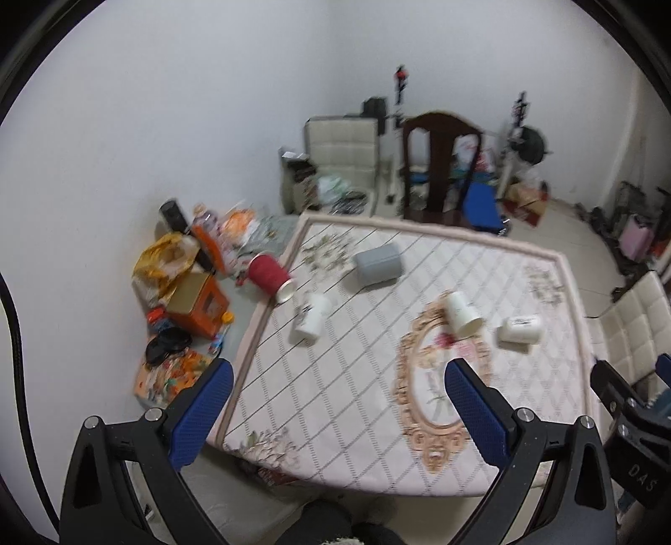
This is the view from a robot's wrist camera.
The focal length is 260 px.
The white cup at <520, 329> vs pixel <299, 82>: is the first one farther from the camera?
no
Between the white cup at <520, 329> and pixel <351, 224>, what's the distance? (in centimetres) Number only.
55.9
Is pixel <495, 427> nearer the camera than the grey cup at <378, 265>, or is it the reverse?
pixel <495, 427>
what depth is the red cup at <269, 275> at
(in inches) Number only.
23.2
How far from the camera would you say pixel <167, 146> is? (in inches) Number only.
19.0
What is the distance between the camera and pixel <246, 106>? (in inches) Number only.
28.7
